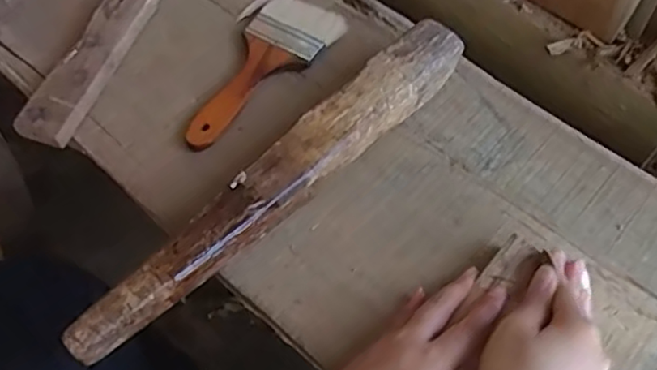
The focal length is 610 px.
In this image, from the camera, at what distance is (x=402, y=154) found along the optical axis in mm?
515

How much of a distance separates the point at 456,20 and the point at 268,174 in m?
0.421

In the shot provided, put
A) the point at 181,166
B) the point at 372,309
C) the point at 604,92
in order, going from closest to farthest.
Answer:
1. the point at 372,309
2. the point at 181,166
3. the point at 604,92

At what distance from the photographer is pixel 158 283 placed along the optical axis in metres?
0.422

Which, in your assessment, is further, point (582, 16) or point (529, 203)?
point (582, 16)

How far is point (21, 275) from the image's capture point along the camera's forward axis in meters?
0.645

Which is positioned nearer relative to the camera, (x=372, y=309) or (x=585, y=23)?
(x=372, y=309)

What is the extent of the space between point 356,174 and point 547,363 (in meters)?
0.216

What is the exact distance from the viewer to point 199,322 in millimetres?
760

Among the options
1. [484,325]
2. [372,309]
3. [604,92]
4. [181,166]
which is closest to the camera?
[484,325]

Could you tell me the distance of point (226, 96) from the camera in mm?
532

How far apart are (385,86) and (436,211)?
0.354ft

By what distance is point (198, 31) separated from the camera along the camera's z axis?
580 millimetres

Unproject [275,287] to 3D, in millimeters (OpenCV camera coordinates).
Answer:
(-40, 77, 458)

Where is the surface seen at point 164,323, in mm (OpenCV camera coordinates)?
(-202, 171, 761)

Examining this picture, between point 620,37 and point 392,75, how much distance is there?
1.194 feet

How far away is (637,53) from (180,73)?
50.7cm

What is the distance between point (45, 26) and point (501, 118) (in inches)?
16.58

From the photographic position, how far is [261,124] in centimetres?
53.5

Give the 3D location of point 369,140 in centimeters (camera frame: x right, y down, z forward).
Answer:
(3.3, -3.5, 49.2)

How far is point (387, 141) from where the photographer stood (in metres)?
0.520

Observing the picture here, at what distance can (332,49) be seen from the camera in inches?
22.23

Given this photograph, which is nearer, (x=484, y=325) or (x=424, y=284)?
(x=484, y=325)
